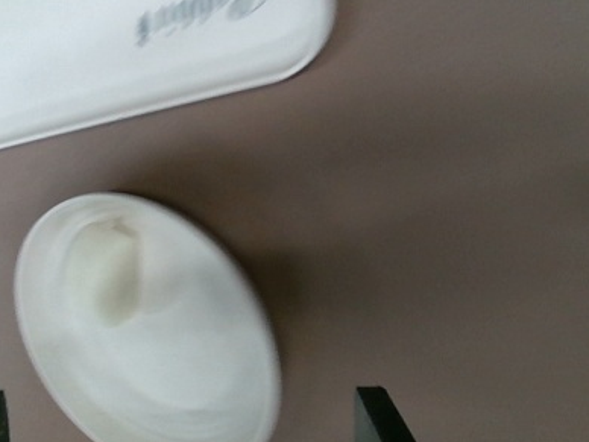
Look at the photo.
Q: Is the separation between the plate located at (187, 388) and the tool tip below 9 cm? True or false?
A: False
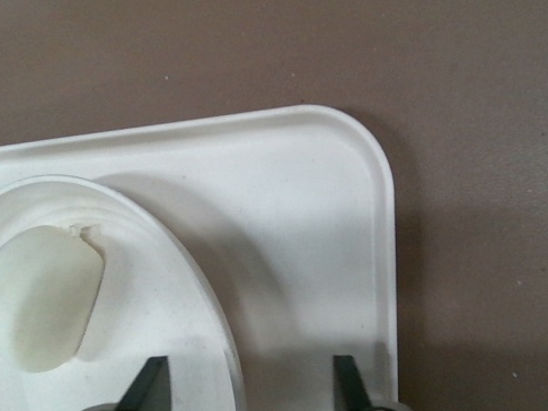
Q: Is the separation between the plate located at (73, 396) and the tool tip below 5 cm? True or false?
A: False
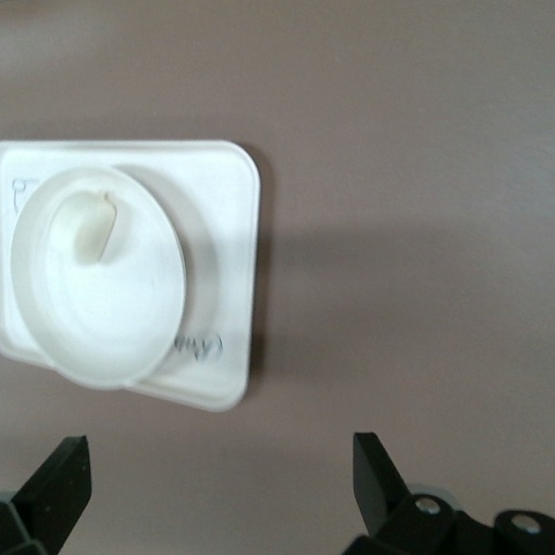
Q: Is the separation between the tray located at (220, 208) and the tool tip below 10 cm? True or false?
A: False
